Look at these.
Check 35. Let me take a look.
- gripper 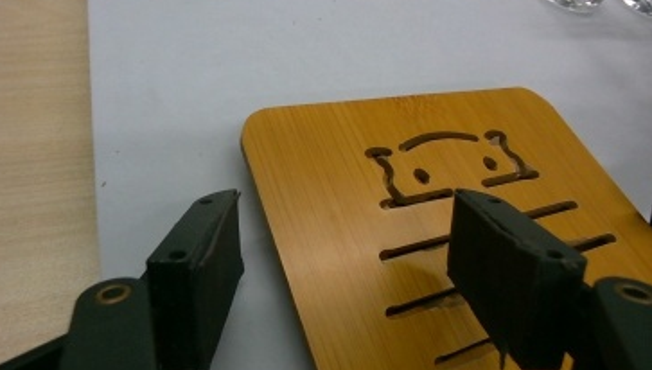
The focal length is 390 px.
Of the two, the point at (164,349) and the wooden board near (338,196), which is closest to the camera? The point at (164,349).
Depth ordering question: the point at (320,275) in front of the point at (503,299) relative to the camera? No.
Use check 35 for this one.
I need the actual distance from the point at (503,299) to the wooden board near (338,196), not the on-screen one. 2.3 in.
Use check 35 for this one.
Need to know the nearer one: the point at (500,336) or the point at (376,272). The point at (500,336).
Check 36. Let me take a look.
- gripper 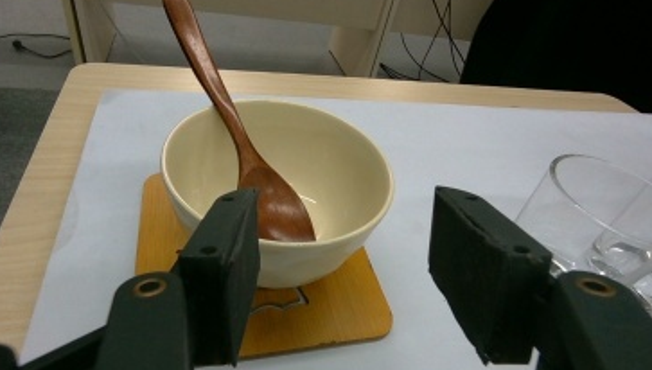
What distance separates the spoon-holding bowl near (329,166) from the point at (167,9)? 5.4 in.
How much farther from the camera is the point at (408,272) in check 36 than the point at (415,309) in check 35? 5.8 in.
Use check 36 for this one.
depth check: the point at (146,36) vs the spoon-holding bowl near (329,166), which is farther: The point at (146,36).
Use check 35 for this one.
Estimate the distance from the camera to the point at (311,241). 4.4 in.
